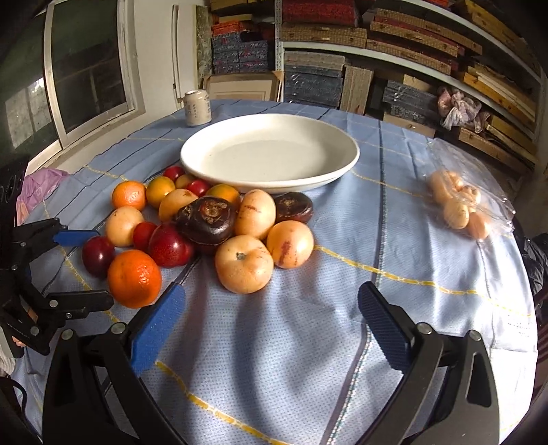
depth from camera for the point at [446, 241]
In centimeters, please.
About 18.7 cm.
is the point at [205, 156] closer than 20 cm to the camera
nope
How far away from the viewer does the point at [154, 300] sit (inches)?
About 5.4 in from the camera.
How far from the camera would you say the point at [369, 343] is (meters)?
Estimated at 0.122 m.
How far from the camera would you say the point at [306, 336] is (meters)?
Estimated at 0.130 m.
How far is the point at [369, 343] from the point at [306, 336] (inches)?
They're about 1.9 in apart.
